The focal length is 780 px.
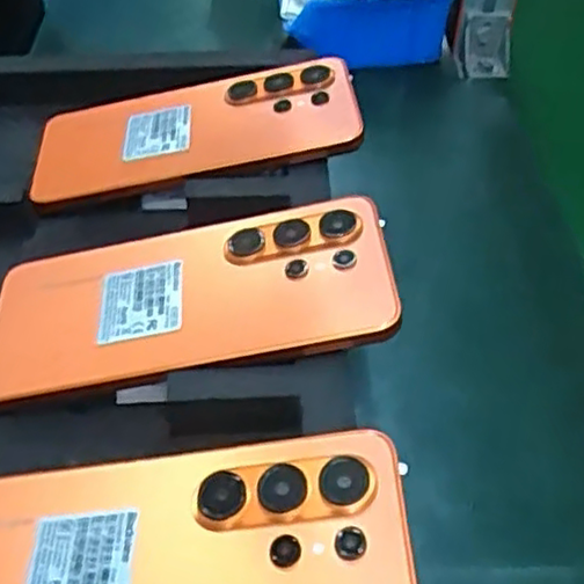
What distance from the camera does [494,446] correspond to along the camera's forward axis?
389 mm

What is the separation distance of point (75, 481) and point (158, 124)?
8.15 inches

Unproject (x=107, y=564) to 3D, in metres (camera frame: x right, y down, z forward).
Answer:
(-0.058, 0.086, 0.250)

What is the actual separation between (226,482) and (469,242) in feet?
0.918

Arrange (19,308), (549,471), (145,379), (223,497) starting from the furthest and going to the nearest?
(549,471) → (19,308) → (145,379) → (223,497)

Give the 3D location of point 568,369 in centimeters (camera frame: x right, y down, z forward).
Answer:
(14.8, 4.1, 42.6)

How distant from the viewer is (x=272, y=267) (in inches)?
12.71

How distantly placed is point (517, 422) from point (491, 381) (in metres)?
0.025

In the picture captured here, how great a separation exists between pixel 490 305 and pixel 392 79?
0.228m

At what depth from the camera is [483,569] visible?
34.5cm

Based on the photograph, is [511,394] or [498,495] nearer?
[498,495]

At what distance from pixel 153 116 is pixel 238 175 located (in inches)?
2.83

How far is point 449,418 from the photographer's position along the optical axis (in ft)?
1.295

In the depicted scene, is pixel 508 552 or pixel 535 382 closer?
pixel 508 552

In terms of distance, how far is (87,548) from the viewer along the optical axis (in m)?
0.254

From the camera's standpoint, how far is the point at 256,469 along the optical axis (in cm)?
26.2

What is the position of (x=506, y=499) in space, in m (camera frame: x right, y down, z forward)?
(0.100, 0.096, 0.371)

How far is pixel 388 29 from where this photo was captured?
589 millimetres

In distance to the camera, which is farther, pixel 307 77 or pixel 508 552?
pixel 307 77

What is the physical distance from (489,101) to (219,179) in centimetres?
29.3

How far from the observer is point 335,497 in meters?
0.248

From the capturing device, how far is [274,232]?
334mm

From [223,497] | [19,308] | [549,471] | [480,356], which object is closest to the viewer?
[223,497]
